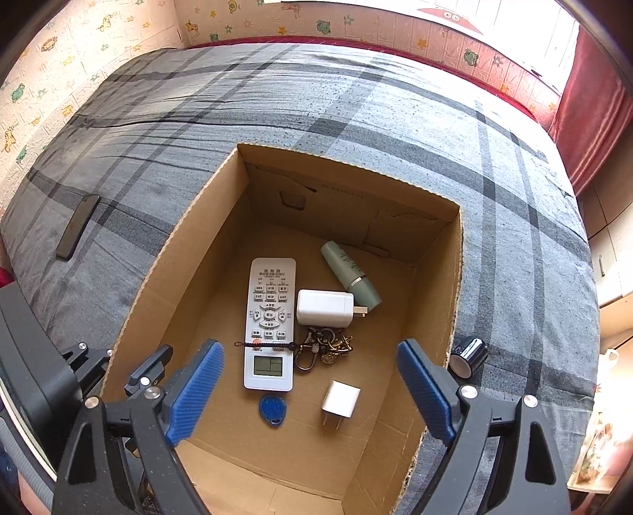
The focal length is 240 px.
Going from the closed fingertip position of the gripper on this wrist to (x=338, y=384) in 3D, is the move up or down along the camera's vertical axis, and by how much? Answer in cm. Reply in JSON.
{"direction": "down", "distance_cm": 6.1}

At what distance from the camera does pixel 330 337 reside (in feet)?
0.76

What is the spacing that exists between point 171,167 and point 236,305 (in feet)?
1.00

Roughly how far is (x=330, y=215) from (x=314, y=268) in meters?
0.06

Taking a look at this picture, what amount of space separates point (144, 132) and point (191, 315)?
0.52 m

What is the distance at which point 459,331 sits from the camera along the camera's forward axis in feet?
0.79

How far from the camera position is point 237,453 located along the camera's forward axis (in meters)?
0.19

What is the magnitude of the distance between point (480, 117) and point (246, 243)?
0.65 metres

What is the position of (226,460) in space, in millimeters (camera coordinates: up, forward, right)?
(-194, 188, -90)

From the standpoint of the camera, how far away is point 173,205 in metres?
0.32

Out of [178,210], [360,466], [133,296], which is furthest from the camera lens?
[178,210]

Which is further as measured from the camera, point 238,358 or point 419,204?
point 238,358

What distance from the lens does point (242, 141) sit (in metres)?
0.37

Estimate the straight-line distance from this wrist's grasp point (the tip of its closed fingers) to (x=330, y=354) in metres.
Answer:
0.11

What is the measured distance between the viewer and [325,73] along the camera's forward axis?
0.47 m

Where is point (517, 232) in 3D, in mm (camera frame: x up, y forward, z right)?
(70, 293, 340)

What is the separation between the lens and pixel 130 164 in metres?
0.37

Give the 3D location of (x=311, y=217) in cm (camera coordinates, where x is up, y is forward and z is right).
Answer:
(6.3, 26.6, -0.1)

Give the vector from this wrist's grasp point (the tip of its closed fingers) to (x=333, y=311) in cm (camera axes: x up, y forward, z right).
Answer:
(0.5, 8.3, 1.8)

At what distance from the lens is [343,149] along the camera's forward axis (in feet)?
1.15

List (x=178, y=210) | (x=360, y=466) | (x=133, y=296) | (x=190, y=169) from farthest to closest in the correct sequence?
1. (x=190, y=169)
2. (x=178, y=210)
3. (x=133, y=296)
4. (x=360, y=466)

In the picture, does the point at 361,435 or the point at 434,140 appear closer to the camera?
the point at 361,435

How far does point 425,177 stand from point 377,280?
201 millimetres

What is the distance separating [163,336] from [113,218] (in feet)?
0.98

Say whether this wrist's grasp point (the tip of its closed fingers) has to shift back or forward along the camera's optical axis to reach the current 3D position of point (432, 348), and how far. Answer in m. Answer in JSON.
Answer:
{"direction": "forward", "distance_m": 0.025}

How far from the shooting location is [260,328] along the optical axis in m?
0.23

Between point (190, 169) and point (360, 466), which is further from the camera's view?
point (190, 169)
